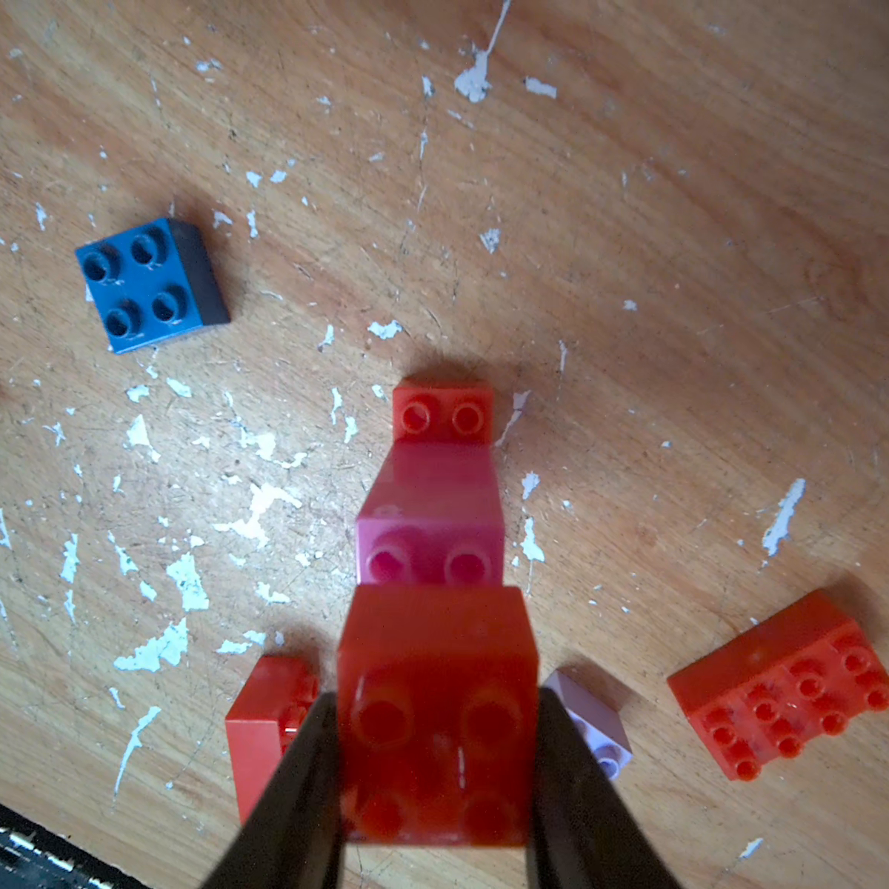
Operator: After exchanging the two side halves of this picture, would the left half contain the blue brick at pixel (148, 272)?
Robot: no
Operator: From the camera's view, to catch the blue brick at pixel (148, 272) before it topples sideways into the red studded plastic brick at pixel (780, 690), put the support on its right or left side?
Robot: right
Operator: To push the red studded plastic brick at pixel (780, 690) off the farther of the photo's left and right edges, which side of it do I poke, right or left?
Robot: right
